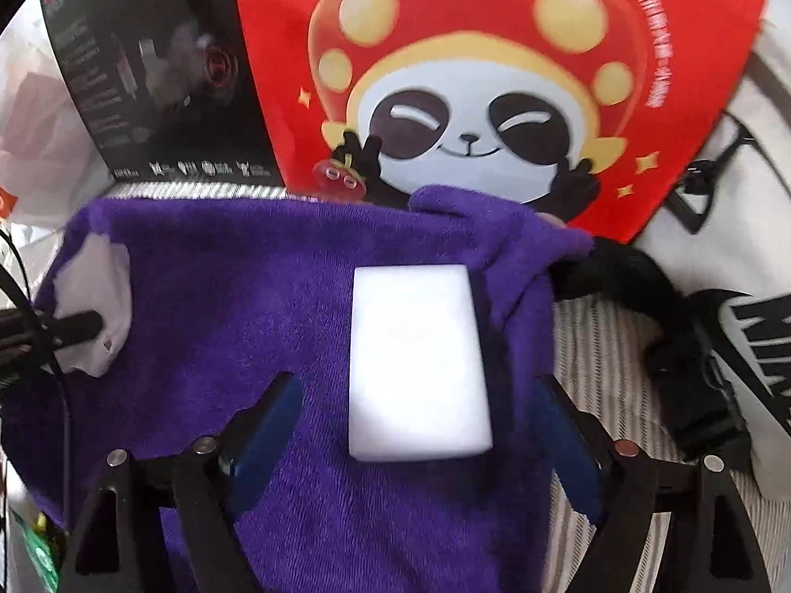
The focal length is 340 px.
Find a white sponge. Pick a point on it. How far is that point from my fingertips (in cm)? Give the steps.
Where the fingertips would meet: pixel (419, 380), depth ≈ 12.9 cm
White sponge: pixel (418, 364), depth ≈ 12.2 cm
Forward = object depth - fingertip depth = 12.2 - 12.9 = -0.7 cm
Right of the fingertips ≈ 0.0 cm
Down from the fingertips ≈ -0.8 cm
Distance = √(forward² + right² + down²) = √((-0.7)² + 0.0² + (-0.8)²) = 1.1 cm
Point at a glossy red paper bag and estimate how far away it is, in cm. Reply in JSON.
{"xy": [492, 51], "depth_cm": 10.6}
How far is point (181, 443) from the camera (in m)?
0.125
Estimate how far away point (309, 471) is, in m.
0.126
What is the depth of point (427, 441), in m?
0.108
